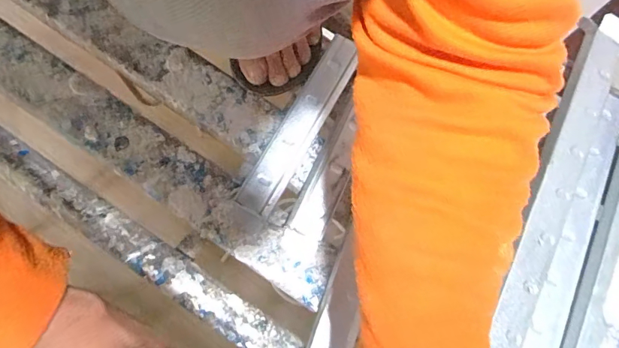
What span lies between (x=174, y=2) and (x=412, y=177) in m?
0.132

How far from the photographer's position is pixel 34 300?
9.61 inches

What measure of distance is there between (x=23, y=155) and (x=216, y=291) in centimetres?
24.5

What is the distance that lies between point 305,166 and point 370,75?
0.228 metres

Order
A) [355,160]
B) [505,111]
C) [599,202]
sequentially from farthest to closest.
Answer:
[599,202] → [355,160] → [505,111]

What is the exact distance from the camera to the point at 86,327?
258 millimetres

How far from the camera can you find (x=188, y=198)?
0.440 m

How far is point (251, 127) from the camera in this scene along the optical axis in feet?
1.521

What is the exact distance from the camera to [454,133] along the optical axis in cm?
19.9

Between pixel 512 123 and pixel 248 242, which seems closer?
pixel 512 123

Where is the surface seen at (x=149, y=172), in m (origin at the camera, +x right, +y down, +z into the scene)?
(-0.169, -0.002, 0.444)

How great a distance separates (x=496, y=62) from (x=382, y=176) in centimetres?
7.4

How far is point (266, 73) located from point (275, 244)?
18.4 centimetres

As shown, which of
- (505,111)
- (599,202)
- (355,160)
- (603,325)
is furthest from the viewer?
(599,202)

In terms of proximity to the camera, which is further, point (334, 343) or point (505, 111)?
point (334, 343)

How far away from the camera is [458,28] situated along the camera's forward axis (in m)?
0.184

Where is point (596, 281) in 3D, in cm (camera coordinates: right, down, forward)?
(27.4, 10.3, 40.3)

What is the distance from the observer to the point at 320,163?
1.455 feet

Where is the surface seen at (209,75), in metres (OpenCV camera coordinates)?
(-0.112, -0.111, 0.474)

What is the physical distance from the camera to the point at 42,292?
0.248m

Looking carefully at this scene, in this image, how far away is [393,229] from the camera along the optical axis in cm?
20.5

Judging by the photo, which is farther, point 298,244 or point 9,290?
point 298,244

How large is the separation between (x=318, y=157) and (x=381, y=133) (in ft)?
0.756
